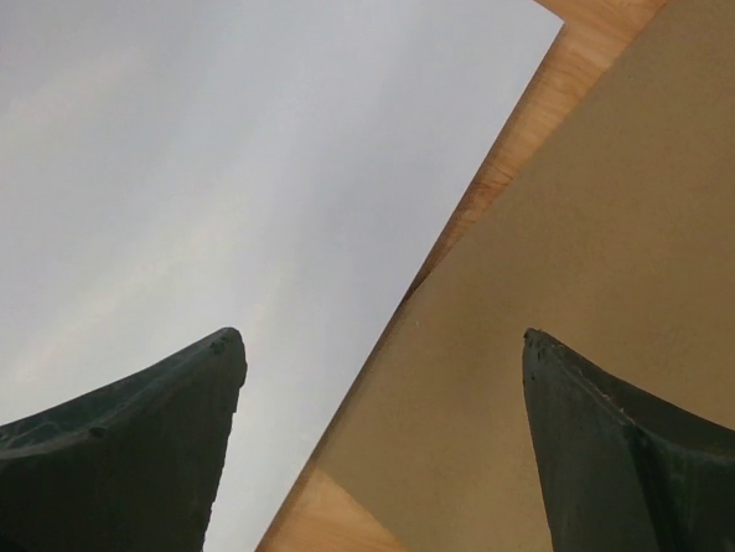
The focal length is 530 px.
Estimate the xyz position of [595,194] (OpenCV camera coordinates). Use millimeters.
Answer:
(134, -48, 304)

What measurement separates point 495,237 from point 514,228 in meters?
0.013

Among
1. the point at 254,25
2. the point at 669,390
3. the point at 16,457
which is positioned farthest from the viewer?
the point at 254,25

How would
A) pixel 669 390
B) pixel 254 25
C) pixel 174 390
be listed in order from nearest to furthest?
1. pixel 174 390
2. pixel 669 390
3. pixel 254 25

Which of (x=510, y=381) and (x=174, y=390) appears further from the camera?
(x=510, y=381)

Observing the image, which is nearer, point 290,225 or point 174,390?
point 174,390

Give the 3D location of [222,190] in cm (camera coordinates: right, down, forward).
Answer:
(-8.8, -5.2, 32.9)

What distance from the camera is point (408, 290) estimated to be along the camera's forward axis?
1.037ft

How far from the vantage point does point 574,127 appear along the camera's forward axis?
1.013ft

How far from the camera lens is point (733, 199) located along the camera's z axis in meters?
0.294

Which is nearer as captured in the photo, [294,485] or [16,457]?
[16,457]

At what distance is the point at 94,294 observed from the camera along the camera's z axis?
32.7cm

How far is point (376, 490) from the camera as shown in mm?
306

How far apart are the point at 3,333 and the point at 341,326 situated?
198 millimetres

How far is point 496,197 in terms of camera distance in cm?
31.2

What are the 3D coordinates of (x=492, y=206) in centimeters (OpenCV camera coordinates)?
(7.4, -4.1, 31.1)

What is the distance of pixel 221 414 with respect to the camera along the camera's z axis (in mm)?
133

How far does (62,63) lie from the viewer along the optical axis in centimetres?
31.4

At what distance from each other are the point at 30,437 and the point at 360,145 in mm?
263

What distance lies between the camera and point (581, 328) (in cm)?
30.0

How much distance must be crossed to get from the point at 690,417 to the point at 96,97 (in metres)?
0.338

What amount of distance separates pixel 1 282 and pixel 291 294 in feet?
0.556

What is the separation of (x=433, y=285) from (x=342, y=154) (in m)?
0.095
